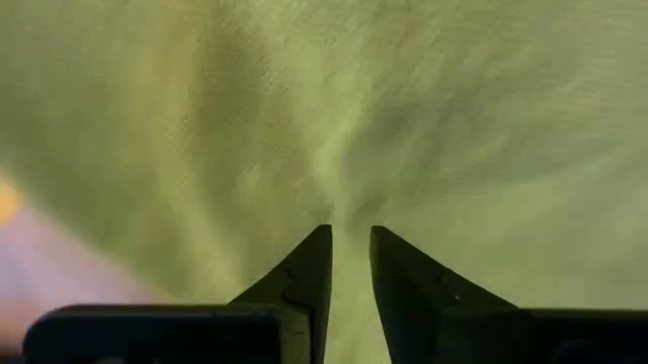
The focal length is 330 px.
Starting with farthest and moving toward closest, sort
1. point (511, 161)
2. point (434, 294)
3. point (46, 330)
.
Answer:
point (511, 161) → point (434, 294) → point (46, 330)

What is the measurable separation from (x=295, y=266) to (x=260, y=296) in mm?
14

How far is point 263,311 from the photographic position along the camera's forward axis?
35 mm

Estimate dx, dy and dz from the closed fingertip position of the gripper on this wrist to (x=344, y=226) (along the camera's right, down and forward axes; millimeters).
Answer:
(-4, -4, 7)

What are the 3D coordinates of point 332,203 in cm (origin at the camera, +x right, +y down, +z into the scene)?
(0.2, 0.6, 10.8)

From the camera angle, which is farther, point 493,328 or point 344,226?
point 344,226

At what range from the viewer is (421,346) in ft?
0.212

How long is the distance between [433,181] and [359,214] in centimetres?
2.7

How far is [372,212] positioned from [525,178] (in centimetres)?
5.2

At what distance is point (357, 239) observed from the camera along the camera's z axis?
121 millimetres

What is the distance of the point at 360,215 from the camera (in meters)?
0.115

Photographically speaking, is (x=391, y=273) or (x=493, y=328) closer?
(x=493, y=328)

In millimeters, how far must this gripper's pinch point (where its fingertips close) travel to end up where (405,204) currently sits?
21

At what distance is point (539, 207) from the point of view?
4.38 inches

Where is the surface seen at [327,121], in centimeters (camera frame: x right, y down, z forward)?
(0.0, -1.6, 8.6)

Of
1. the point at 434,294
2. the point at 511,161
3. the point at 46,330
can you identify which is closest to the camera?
the point at 46,330

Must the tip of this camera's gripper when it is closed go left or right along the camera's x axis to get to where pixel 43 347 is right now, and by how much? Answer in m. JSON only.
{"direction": "left", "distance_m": 0.041}

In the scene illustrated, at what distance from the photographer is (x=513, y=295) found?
5.30 inches

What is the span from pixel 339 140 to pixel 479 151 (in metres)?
0.044

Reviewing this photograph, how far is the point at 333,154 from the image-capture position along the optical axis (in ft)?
0.316

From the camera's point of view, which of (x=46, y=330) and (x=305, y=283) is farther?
(x=305, y=283)

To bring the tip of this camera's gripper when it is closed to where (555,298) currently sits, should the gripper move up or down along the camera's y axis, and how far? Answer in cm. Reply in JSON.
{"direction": "down", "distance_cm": 2.9}

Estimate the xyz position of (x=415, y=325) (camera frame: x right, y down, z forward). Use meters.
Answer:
(0.018, 0.029, 0.068)

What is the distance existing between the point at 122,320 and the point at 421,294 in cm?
5.1

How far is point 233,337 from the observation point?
0.035 m

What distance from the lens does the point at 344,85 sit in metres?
0.080
